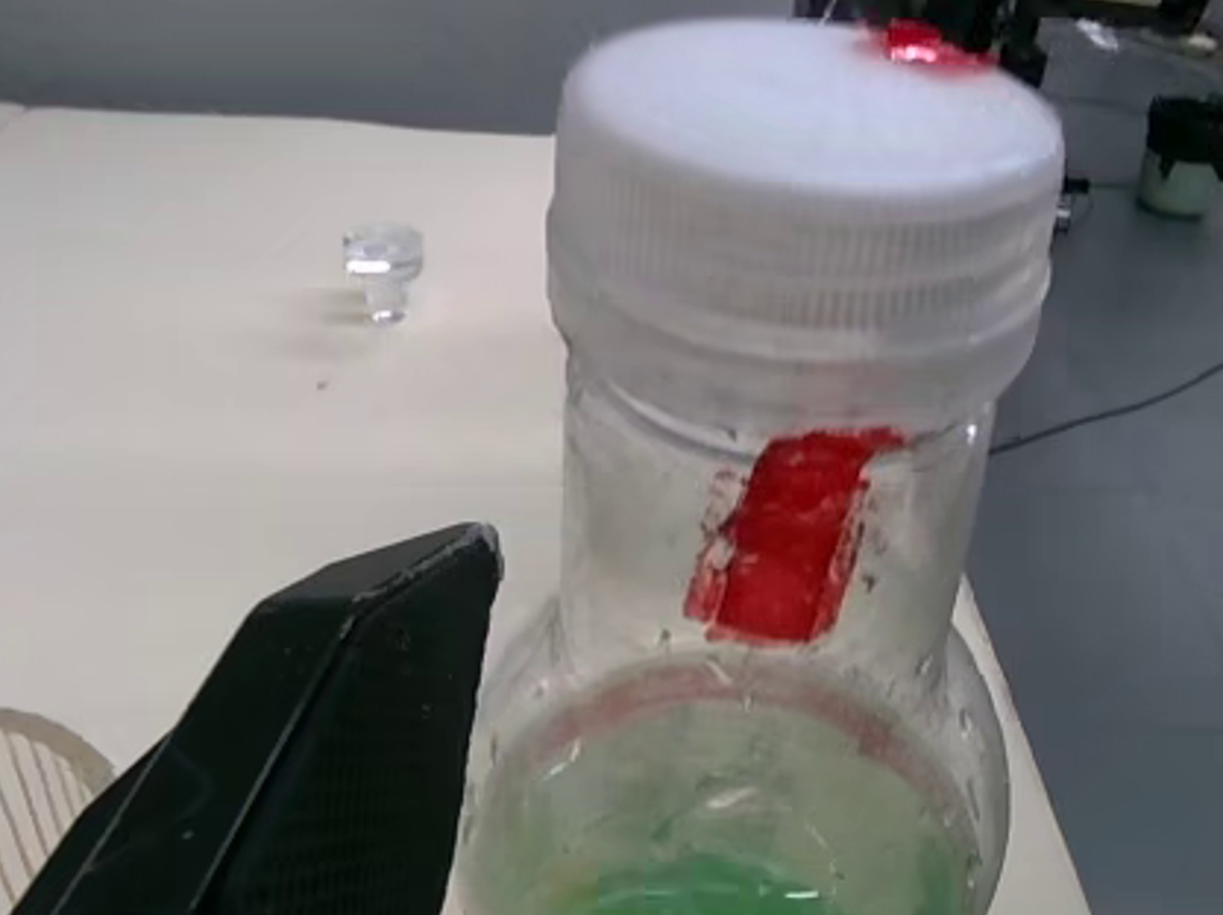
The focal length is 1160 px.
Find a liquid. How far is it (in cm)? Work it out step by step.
Location: (722, 887)
Edges: (470, 885), (978, 885)
Size in pixels = 978 − 470 = 508 px
Physical size ≈ 5.4 cm
Distance = focal length × physical size / size in pixels = 1160 × 5.4 / 508 = 12.3 cm
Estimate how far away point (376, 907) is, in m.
0.07
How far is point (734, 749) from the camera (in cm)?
10.9
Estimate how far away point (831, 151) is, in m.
0.07
